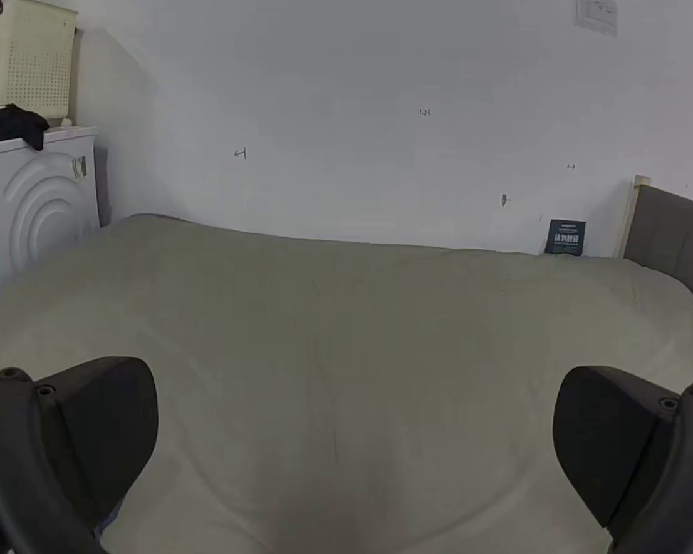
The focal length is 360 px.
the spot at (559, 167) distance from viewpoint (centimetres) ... 115.3
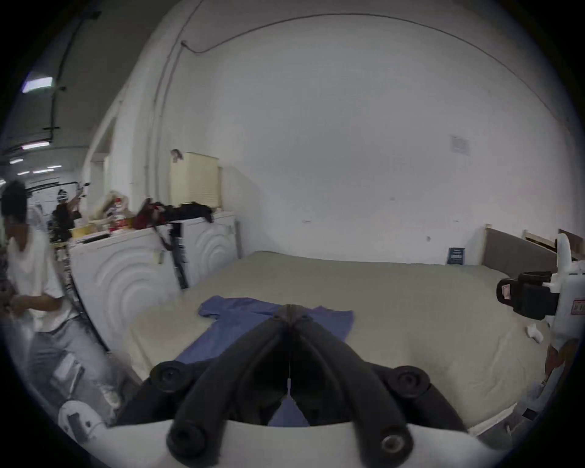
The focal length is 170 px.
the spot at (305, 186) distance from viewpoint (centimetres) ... 130.6
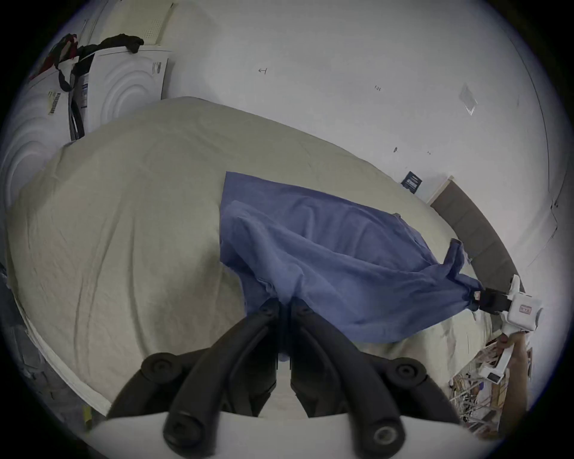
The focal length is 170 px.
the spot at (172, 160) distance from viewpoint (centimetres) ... 28.0
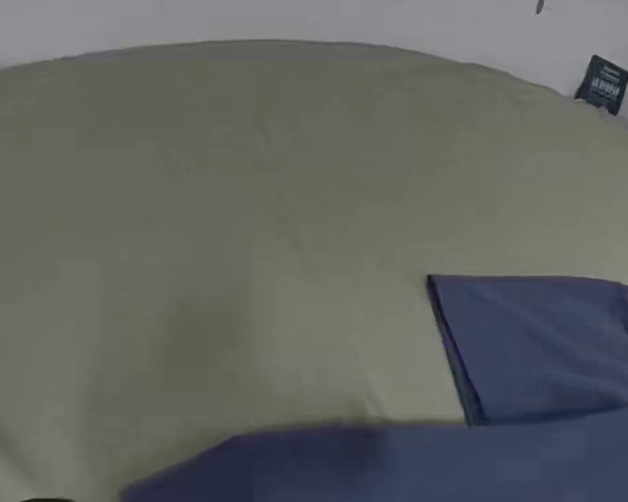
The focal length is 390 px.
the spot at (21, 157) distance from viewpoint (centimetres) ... 35.2
